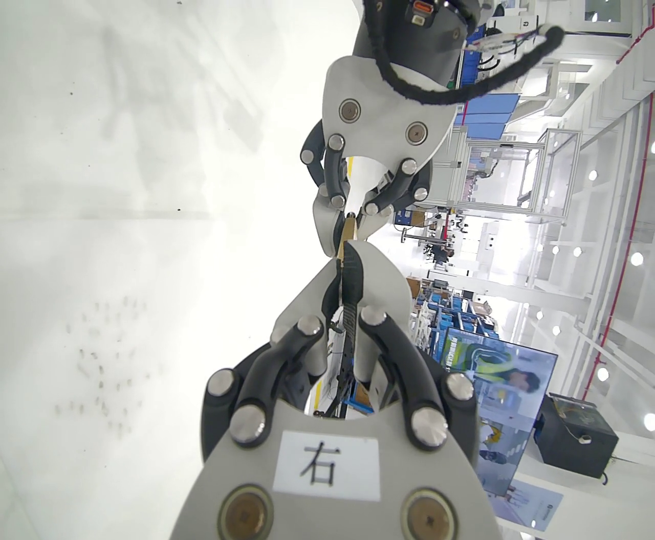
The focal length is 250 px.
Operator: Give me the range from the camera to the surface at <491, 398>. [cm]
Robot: I'd estimate 199.7 cm.
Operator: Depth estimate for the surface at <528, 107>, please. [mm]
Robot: Roughly 5459 mm from the viewpoint.
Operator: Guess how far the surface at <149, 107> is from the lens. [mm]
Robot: 193 mm from the camera.
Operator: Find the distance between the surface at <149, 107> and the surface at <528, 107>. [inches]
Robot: Roughly 304.3 in.
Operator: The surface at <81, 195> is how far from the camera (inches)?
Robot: About 6.5 in from the camera.
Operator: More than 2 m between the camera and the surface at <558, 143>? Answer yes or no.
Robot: Yes
